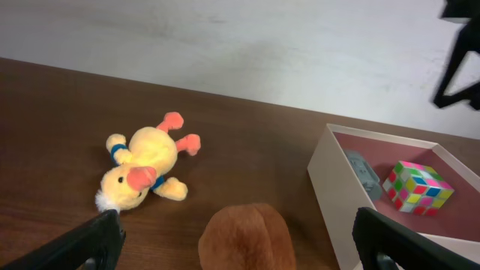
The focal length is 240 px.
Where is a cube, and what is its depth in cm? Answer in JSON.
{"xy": [418, 191], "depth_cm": 34.5}
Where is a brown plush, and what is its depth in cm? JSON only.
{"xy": [245, 242], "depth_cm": 18.7}
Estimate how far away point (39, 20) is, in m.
0.524
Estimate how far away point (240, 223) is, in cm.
19.7
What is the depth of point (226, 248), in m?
0.194
